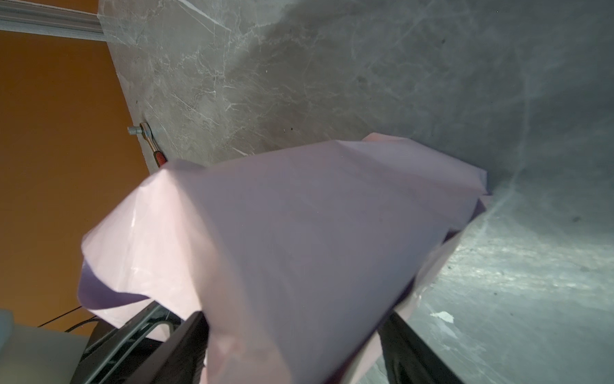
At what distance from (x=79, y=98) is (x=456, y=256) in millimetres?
802

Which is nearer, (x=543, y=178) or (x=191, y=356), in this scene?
(x=191, y=356)

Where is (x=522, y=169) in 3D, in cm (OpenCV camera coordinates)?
(10.2, -1.0, 11.6)

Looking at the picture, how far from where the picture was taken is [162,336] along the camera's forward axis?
5.61 inches

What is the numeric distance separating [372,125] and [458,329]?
0.136m

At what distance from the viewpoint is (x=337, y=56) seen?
161 mm

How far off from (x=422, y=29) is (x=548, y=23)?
1.90 inches

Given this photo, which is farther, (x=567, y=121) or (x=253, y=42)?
(x=253, y=42)

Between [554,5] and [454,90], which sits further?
[454,90]

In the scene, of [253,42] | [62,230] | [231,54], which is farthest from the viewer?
[62,230]

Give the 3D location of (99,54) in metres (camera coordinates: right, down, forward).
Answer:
(-0.544, -0.336, 0.569)

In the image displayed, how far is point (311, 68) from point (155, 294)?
0.560 ft

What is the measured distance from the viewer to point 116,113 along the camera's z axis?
0.582 metres

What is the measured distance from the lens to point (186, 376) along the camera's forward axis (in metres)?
0.078

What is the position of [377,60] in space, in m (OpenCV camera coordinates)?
(0.043, -0.076, 0.145)

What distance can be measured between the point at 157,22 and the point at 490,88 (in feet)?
1.390

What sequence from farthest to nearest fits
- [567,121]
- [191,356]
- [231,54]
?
[231,54] → [567,121] → [191,356]

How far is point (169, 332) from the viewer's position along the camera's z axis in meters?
0.142

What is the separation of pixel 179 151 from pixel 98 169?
33.2cm

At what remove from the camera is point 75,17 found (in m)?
0.531

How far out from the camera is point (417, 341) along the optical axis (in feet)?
0.251

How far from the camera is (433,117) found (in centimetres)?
13.4

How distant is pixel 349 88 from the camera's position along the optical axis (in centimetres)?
16.2
